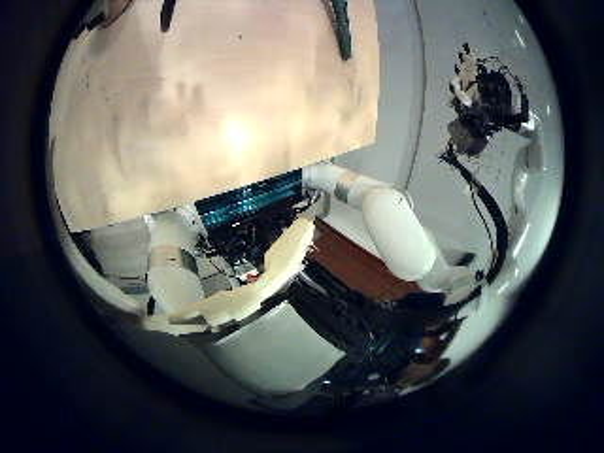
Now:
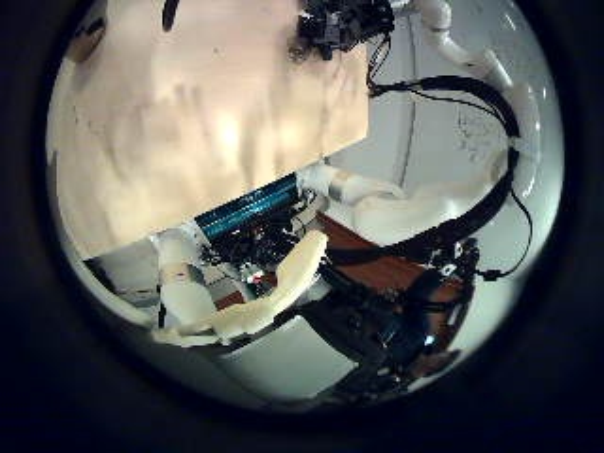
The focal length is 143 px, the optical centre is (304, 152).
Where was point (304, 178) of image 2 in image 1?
[311, 176]
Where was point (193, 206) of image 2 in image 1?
[194, 190]
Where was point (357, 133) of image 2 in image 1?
[368, 137]
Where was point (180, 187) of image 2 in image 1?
[182, 169]
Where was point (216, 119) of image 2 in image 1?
[227, 104]
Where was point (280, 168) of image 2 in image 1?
[287, 163]
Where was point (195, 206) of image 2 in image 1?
[196, 191]
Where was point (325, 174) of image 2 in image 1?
[332, 173]
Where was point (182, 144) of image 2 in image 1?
[190, 125]
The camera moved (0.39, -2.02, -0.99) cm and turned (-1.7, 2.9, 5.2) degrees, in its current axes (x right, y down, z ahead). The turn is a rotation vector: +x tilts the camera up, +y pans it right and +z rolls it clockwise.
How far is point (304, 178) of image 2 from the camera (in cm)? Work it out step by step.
In image 1: (311, 176)
Lens distortion: small
With the camera's turn undone = (311, 176) rotated by (1.7, -2.9, -5.2) degrees = (306, 171)
Disparity in y = 171 - 178 = -7 px, too small to triangulate
Depth by eye: about 47.1 cm
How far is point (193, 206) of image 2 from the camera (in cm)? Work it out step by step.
In image 1: (194, 190)
Lens distortion: too large to triangulate
Depth by eye: about 23.3 cm
